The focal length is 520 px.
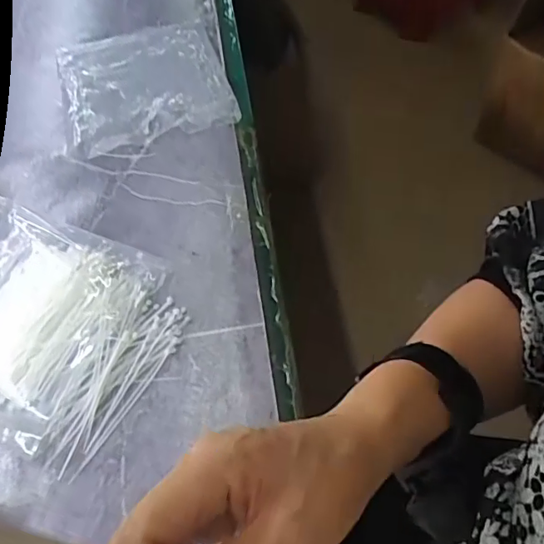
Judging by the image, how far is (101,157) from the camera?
1.902ft

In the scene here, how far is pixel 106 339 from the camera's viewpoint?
0.429m

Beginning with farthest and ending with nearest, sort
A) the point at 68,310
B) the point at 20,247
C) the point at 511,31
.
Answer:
1. the point at 511,31
2. the point at 20,247
3. the point at 68,310

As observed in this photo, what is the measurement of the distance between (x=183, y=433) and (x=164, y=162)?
297 millimetres

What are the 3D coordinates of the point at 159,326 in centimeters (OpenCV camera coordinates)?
(-9.6, 4.6, 44.5)

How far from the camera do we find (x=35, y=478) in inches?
14.98

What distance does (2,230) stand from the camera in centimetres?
51.1

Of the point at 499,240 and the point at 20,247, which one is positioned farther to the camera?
the point at 20,247

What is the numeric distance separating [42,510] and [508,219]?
0.389m

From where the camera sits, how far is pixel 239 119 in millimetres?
593

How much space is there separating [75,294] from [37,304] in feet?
0.109

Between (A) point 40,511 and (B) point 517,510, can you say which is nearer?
(B) point 517,510

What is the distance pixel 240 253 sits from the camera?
0.487 m

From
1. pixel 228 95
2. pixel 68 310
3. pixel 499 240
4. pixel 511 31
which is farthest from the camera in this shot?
pixel 511 31

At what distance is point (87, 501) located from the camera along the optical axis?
369 mm

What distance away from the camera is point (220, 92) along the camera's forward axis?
62.4cm

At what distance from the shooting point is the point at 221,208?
0.522m

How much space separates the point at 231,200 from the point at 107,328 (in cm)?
17.8

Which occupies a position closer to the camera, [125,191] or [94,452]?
[94,452]

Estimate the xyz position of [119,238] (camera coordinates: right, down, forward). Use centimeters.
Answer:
(-14.5, -3.2, 49.9)

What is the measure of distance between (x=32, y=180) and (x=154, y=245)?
0.168 m

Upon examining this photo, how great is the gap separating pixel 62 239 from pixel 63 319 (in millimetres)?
89

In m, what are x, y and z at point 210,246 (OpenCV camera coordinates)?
(-0.058, -0.024, 0.493)
